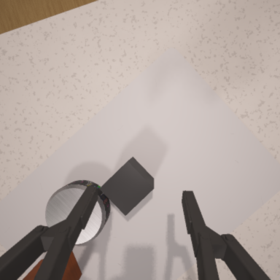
[request] How far away does the block located at (128, 186) sit from the point where this was shot?
1. 83mm
2. 135mm
3. 222mm
[reply] 3.
[request] Kindly provide the distance between the can located at (67, 201) and the block located at (128, 186).
1. 180mm
2. 352mm
3. 92mm
[reply] 3.
[request] Estimate the real-world distance between point (164, 170) and point (203, 216).
1. 192mm
2. 398mm
3. 826mm
4. 93mm
[reply] 4.
